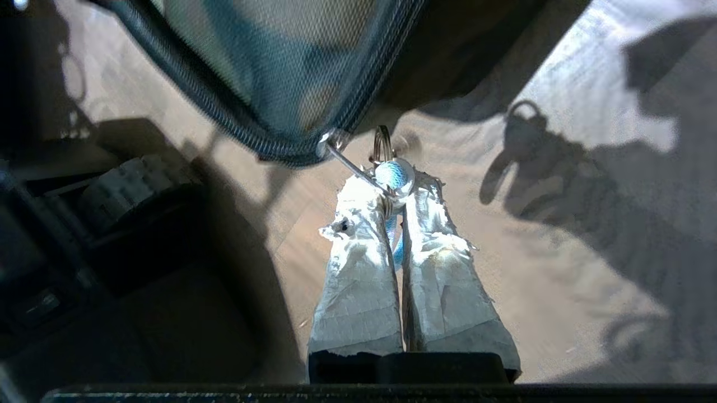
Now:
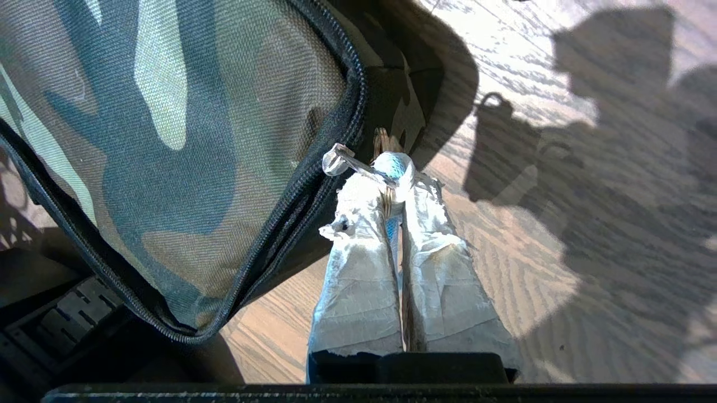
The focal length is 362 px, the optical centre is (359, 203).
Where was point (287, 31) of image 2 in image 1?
out of view
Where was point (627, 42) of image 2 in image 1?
out of view
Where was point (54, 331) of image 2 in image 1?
[93, 206]
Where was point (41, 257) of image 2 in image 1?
[93, 146]
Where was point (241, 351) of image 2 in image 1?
[287, 267]
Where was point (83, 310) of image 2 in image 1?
[124, 189]
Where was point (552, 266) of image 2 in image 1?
out of view
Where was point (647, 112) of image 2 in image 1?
out of view
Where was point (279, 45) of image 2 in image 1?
out of view
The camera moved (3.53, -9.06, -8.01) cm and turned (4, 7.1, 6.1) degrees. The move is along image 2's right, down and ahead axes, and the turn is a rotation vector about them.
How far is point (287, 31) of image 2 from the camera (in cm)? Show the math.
Match in image 1: out of view, so can't triangulate
Estimated depth ~ 13.5 cm
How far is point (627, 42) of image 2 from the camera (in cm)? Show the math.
Match in image 1: out of view, so can't triangulate
Estimated depth ~ 23.6 cm
